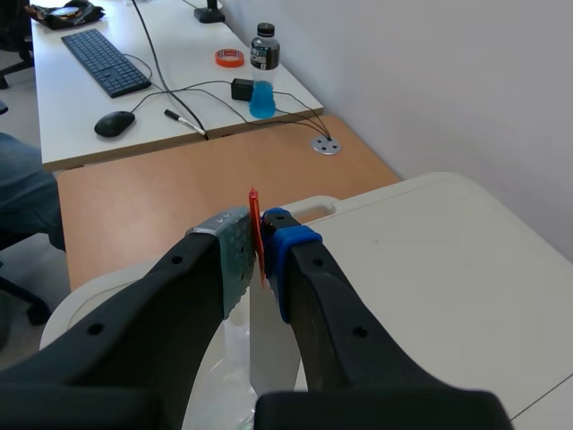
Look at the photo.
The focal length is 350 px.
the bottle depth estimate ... 88 cm
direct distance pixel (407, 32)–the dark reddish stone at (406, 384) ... no dark reddish stone in view
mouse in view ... yes
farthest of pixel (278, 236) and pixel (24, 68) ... pixel (24, 68)
